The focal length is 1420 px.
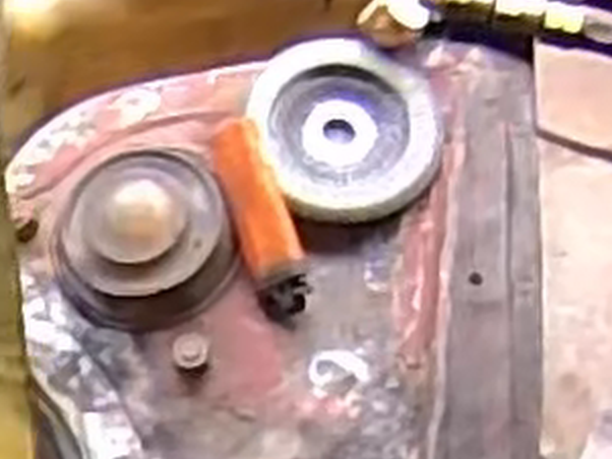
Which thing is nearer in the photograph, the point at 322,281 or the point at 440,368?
the point at 440,368

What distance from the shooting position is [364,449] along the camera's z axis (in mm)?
554

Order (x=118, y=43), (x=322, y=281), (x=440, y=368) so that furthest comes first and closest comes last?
1. (x=118, y=43)
2. (x=322, y=281)
3. (x=440, y=368)

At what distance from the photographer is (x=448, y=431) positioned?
512mm

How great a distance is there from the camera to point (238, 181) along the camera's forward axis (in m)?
0.574

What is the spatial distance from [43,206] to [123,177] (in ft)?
0.136

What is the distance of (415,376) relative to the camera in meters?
0.557

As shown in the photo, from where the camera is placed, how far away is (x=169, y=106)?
61.1 cm

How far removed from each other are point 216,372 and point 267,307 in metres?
0.033

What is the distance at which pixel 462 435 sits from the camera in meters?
0.511

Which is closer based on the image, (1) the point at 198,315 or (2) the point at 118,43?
(1) the point at 198,315

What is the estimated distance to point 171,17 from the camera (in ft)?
2.127

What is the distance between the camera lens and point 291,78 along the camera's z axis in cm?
60.4

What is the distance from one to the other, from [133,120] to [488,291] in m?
0.171

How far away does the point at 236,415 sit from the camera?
55.7 centimetres

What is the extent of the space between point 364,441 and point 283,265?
7.7 cm

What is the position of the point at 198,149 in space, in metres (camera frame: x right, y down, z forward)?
(-0.046, -0.034, 0.603)

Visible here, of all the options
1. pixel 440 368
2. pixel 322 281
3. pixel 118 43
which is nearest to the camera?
pixel 440 368

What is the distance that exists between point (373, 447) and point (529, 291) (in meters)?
0.088

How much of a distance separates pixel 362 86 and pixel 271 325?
0.364 feet

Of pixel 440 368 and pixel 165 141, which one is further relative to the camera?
pixel 165 141

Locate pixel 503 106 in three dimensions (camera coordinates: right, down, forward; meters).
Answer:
(0.083, -0.052, 0.608)

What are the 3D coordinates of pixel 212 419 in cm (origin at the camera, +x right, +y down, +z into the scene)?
(-3.7, 7.5, 55.7)
